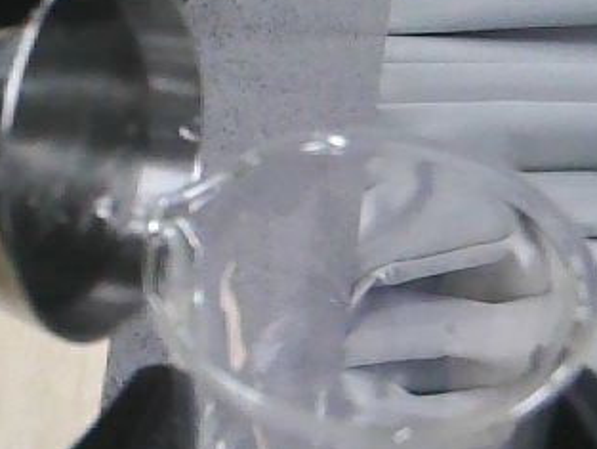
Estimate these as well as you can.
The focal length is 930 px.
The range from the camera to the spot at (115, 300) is 12.0 centimeters.
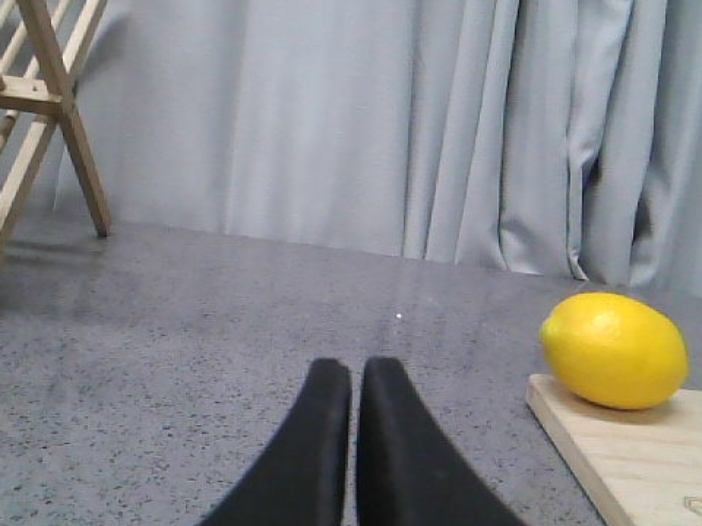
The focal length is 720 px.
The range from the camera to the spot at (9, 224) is 48.8 centimeters.
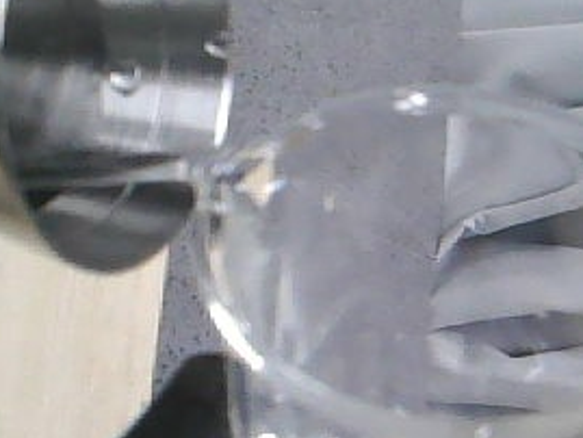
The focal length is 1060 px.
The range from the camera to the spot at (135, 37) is 13.2 centimeters.
